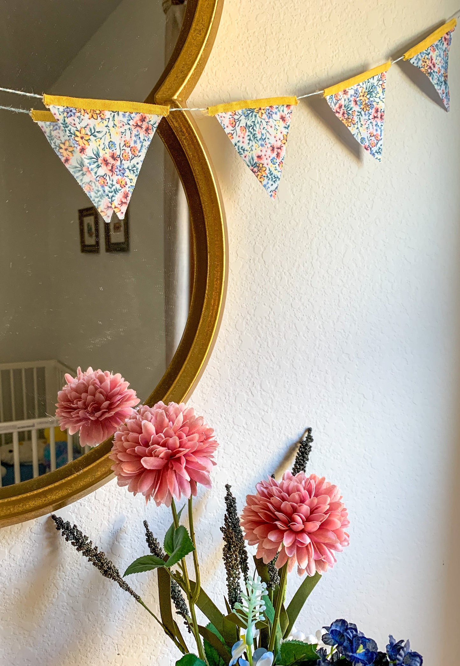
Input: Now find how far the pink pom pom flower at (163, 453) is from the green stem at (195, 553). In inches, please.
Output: Looks like 4.5 inches.
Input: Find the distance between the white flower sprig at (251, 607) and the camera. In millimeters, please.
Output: The depth is 567 millimeters.
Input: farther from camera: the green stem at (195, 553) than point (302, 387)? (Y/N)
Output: N.
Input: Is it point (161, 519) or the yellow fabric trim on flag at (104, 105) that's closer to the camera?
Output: Pretty sure it's the yellow fabric trim on flag at (104, 105).
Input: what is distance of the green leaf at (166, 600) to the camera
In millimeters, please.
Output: Depth: 652 millimeters.
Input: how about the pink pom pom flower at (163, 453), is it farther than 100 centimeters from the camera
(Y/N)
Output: N.
